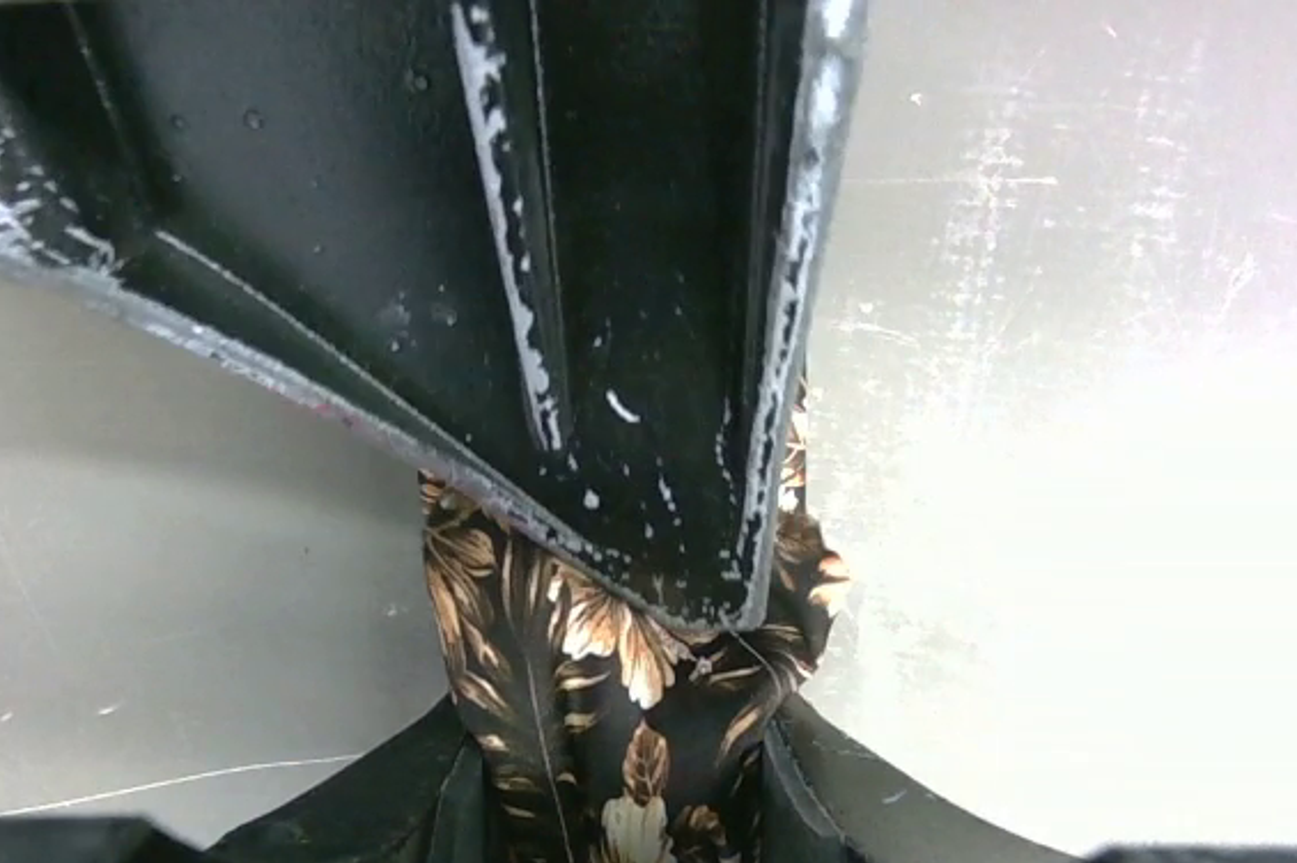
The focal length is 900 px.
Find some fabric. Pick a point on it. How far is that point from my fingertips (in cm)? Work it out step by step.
Where the fingertips would meet: pixel (628, 667), depth ~ 14.9 cm
Fabric: pixel (614, 721), depth ~ 10.1 cm
Forward = object depth - fingertip depth = 10.1 - 14.9 = -4.8 cm
Right of the fingertips ~ -0.2 cm
Down from the fingertips ~ 0.0 cm
Distance = sqrt(forward**2 + right**2 + down**2) = sqrt((-4.8)**2 + (-0.2)**2 + 0.0**2) = 4.8 cm
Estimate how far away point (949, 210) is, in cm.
14.0
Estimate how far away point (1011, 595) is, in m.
0.152
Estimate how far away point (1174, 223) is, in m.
0.141
